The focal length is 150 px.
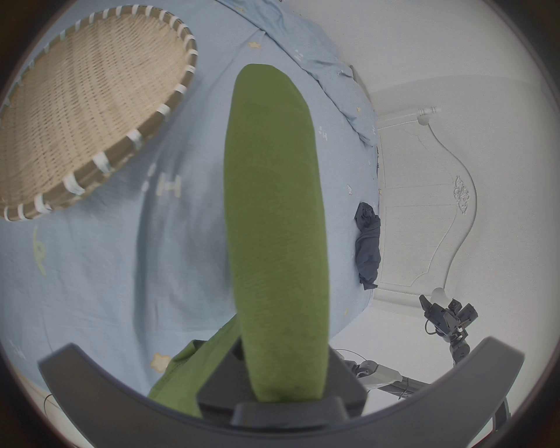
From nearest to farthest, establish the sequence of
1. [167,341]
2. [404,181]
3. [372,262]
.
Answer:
[167,341], [372,262], [404,181]

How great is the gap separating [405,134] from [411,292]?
1087 millimetres

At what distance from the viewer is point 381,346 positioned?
0.676 m

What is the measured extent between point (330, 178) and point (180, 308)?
45.3 centimetres

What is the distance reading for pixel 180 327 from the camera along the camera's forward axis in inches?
6.13

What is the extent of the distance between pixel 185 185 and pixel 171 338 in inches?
8.10

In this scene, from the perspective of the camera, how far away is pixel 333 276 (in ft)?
1.451

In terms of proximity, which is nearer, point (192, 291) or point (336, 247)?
point (192, 291)

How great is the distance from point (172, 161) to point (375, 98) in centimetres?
186.0

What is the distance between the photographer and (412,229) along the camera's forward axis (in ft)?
2.422

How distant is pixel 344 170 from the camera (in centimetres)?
49.8

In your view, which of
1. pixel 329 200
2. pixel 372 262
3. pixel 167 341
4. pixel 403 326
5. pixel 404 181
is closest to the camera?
pixel 167 341

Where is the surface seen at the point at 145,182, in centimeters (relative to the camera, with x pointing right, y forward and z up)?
(-15.3, 13.3, 4.8)

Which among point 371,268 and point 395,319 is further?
point 395,319

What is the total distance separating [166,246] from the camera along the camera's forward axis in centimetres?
15.2

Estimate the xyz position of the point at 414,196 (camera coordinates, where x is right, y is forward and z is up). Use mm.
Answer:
(847, 753, 178)

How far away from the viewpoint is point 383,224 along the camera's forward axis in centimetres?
88.0

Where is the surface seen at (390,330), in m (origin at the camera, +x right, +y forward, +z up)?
(0.682, 0.678, -0.656)

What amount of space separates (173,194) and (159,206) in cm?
2.2

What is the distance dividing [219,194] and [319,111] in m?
0.426

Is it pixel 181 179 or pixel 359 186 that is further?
pixel 359 186

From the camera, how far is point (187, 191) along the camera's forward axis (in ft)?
0.558

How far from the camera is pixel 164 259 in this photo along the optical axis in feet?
0.493
